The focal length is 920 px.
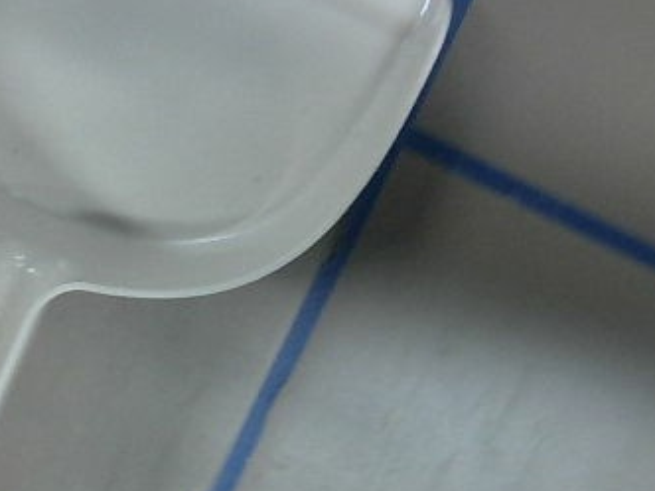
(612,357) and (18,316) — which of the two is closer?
(18,316)

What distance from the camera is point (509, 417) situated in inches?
15.82

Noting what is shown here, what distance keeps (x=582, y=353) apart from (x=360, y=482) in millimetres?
111

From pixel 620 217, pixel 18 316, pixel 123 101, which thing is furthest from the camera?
pixel 620 217

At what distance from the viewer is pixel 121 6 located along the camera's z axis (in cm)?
36.3

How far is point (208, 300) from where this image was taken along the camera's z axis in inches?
15.18

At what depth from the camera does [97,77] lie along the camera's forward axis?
14.44 inches

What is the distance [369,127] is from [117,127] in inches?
3.95

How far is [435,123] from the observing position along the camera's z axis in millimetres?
382

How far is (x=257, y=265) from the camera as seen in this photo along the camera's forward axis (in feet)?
1.151

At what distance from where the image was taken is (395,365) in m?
0.395

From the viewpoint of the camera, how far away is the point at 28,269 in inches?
13.41

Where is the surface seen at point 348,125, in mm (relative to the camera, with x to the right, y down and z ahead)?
(8, -48, 375)

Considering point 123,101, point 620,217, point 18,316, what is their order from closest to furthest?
point 18,316 → point 123,101 → point 620,217

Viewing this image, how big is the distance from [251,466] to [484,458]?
0.103 m

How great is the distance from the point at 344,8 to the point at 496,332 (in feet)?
0.483

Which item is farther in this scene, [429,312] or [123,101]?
[429,312]

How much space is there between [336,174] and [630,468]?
0.186 m

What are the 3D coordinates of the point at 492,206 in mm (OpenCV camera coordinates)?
(68, -16, 388)

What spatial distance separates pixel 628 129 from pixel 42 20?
0.238 m

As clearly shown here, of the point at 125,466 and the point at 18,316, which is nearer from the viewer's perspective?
the point at 18,316

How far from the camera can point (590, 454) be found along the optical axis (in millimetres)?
407

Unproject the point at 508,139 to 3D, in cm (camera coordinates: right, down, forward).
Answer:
(7.3, -4.3, 38.5)
